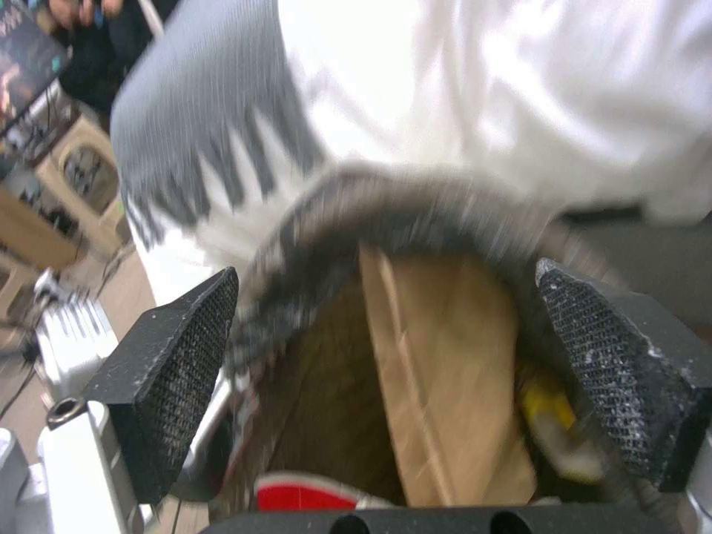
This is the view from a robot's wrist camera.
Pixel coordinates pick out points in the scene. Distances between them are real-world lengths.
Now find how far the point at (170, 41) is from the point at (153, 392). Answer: Straight-line distance, the point at (153, 392) to the point at (170, 41): 547 mm.
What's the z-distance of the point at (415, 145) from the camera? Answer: The depth of the point at (415, 145) is 382 mm.
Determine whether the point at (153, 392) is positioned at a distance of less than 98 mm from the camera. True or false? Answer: true
